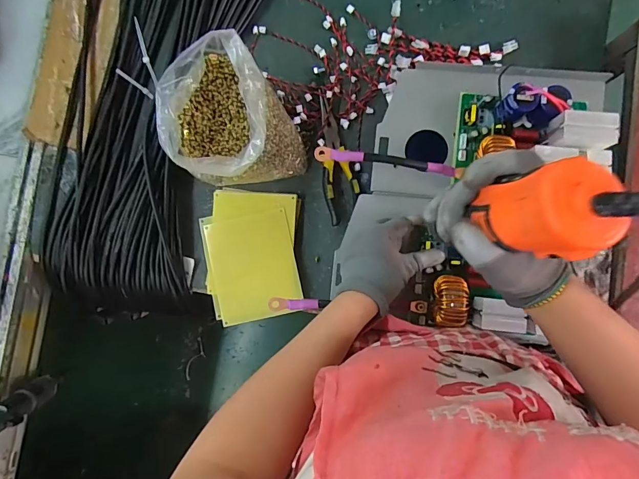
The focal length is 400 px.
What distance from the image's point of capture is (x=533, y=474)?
17.4cm

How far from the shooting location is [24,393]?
2.111ft

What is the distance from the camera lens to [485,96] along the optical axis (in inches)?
19.12

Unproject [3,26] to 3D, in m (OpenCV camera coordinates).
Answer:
(-0.510, -0.344, 0.647)

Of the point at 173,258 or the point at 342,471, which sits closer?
the point at 342,471

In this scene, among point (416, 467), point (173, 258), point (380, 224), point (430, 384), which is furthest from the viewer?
point (173, 258)

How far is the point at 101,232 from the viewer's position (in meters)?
0.611

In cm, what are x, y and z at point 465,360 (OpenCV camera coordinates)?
(11.8, 9.8, 32.6)

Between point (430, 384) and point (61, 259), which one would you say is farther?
point (61, 259)

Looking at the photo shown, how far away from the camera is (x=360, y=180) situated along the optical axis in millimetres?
598

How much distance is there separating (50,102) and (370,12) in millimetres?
514

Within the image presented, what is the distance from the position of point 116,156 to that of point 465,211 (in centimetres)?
54.8

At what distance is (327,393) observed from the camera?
0.233m

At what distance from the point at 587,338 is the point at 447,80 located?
1.144 ft

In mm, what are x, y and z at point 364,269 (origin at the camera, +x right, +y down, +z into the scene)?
(49, 33, 433)

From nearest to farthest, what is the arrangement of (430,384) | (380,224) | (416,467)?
(416,467) < (430,384) < (380,224)

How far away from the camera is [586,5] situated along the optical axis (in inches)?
22.90

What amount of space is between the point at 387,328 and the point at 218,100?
1.201ft

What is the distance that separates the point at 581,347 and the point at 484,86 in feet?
1.078

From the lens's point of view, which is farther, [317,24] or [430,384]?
[317,24]

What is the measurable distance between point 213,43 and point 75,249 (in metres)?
0.374

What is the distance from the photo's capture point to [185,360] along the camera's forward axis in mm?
1345

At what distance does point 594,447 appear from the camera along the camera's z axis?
0.631 feet
